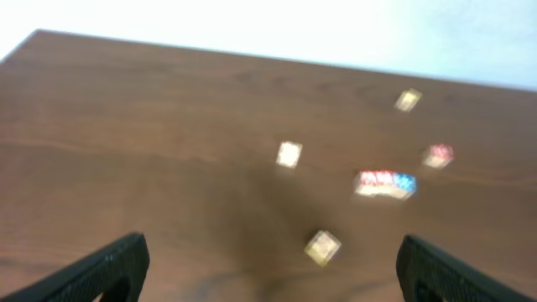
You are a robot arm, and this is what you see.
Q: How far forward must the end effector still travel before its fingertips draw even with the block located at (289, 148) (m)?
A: 0.377 m
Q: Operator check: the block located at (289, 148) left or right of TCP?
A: Right
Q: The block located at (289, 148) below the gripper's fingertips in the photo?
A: No
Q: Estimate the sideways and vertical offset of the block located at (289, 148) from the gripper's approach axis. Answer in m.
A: 0.034 m to the right, 0.139 m down
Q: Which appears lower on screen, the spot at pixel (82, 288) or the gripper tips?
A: The spot at pixel (82, 288)
